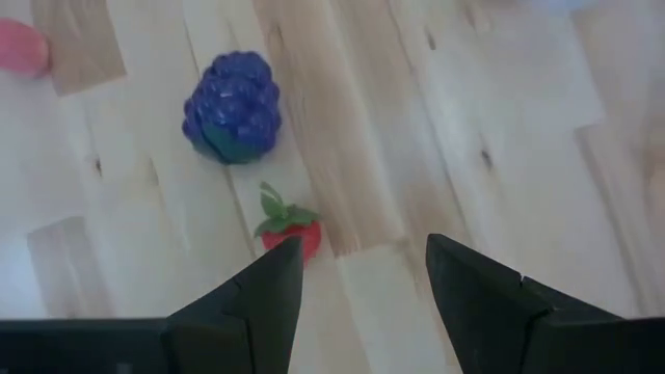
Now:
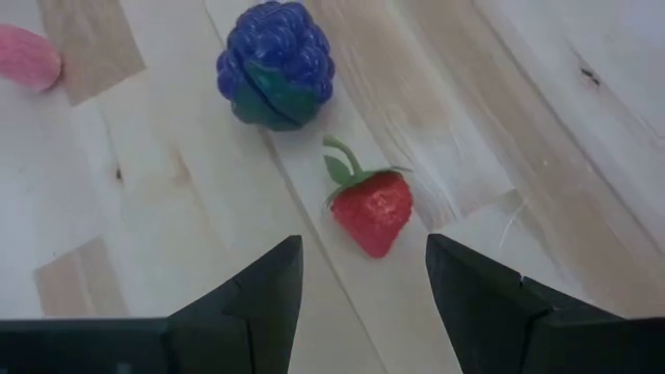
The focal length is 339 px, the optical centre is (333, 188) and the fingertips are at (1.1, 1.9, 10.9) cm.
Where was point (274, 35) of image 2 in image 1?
[229, 104]
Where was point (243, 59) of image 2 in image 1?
[201, 120]
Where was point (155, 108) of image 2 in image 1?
[132, 114]
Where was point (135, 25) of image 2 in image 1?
[119, 30]
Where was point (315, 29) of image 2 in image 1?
[269, 90]
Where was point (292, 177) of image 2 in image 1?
[239, 197]
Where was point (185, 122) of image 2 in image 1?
[157, 132]
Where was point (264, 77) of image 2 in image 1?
[215, 135]
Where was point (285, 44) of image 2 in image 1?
[236, 112]
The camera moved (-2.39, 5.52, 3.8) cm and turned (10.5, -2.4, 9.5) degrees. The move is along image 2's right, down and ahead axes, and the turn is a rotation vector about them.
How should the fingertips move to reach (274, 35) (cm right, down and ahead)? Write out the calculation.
Same point in image 1: (229, 104)
Lens distortion: small
Without the rotation = (229, 104) rotated by (-10.5, 2.4, -9.5) degrees = (240, 184)
Disparity in y = 184 − 35 = 149 px
Pixels from centre = 184 − 188 = -4 px
Depth = (focal length × move down − pixels from centre × move ahead) ÷ disparity = (339 × 5.52 − (-4) × 3.8) ÷ 149 = (1871.28 − (-15.2)) ÷ 149 = 1886.48 ÷ 149 = 12.7 cm
Right of the camera = (x − centre x) × depth ÷ focal length = (274 − 333) × 12.7 ÷ 339 = -2.2 cm
Down from the camera = (y − centre y) × depth ÷ focal length = (35 − 188) × 12.7 ÷ 339 = -5.7 cm
From the fingertips = (right, down, depth) − fingertips = (-2.2, -5.7, 12.7) − (1.1, 1.9, 10.9) = (-3.3, -7.6, 1.8) cm
Between the fingers? no
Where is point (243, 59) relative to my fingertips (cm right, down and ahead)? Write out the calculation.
Same point in image 1: (201, 120)
Lens distortion: small
Without the rotation = (201, 120) rotated by (-10.5, 2.4, -9.5) degrees = (215, 204)
Disparity in y = 204 − 59 = 145 px
Pixels from centre = 204 − 188 = 16 px
Depth = (focal length × move down − pixels from centre × move ahead) ÷ disparity = (339 × 5.52 − 16 × 3.8) ÷ 145 = (1871.28 − 60.8) ÷ 145 = 1810.48 ÷ 145 = 12.5 cm
Right of the camera = (x − centre x) × depth ÷ focal length = (243 − 333) × 12.5 ÷ 339 = -3.3 cm
Down from the camera = (y − centre y) × depth ÷ focal length = (59 − 188) × 12.5 ÷ 339 = -4.8 cm
From the fingertips = (right, down, depth) − fingertips = (-3.3, -4.8, 12.5) − (1.1, 1.9, 10.9) = (-4.4, -6.7, 1.6) cm
Between the fingers? no
